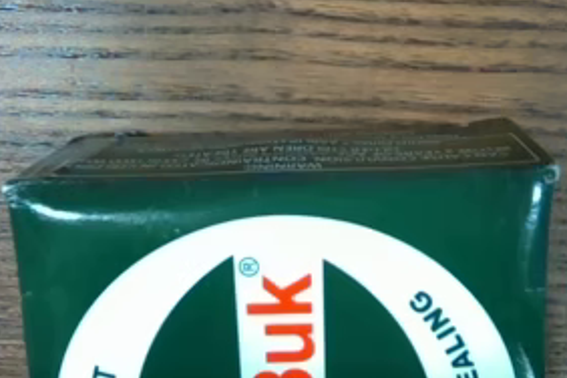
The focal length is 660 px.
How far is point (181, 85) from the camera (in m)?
0.10
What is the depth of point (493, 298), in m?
0.08
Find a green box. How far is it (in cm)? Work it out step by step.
Pixel: (284, 282)
Edges: (25, 326), (541, 326)
Span in the image = 541 − 25 = 516 px
Actual span ≈ 6.3 cm
Distance = focal length × actual span ÷ span in the image = 660 × 6.3 ÷ 516 = 8.1 cm
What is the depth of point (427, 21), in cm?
9.9
